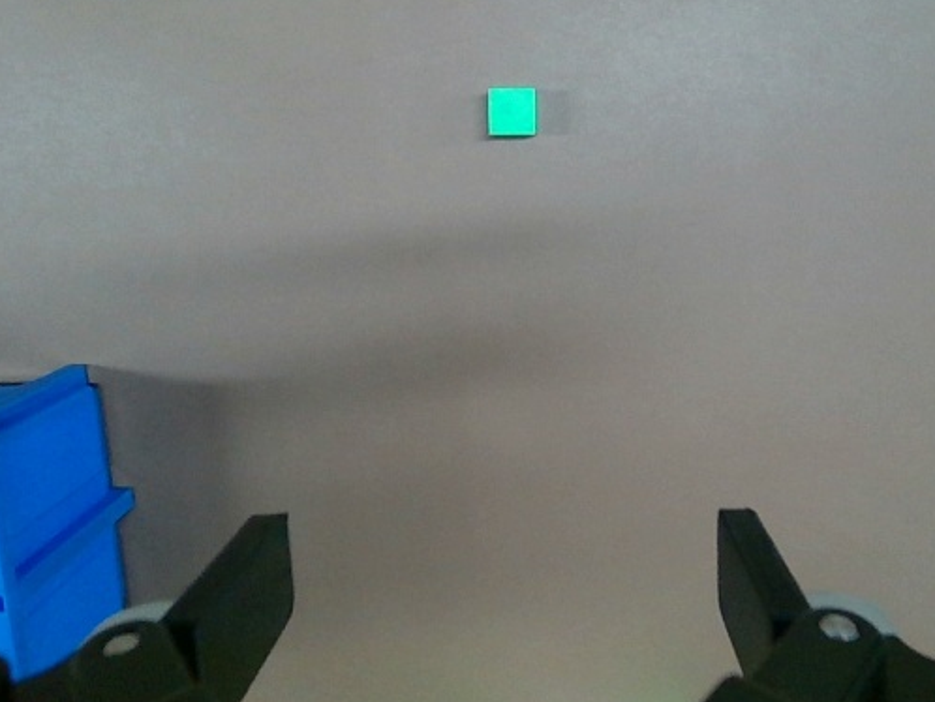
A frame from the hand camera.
### Please estimate the fingertips' distance from the green cube seen at [513, 106]. Roughly is fine. Answer in a sentence.
The Euclidean distance from the gripper fingertips to the green cube seen at [513, 106] is 43 centimetres.

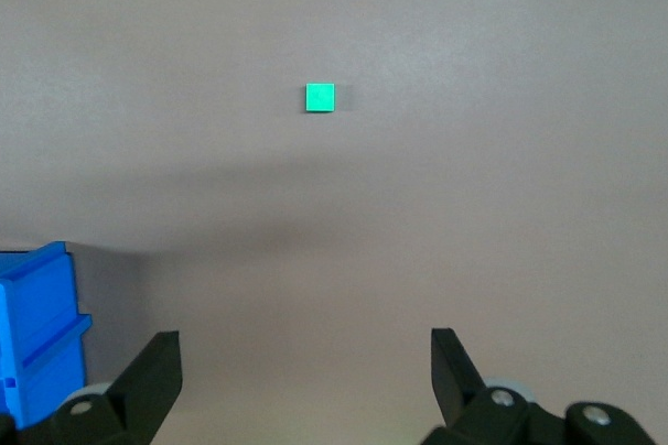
### Please estimate the fingertips' distance from the green cube seen at [321, 93]. Roughly is fine. Answer in a sentence.
The Euclidean distance from the gripper fingertips to the green cube seen at [321, 93] is 43 centimetres.

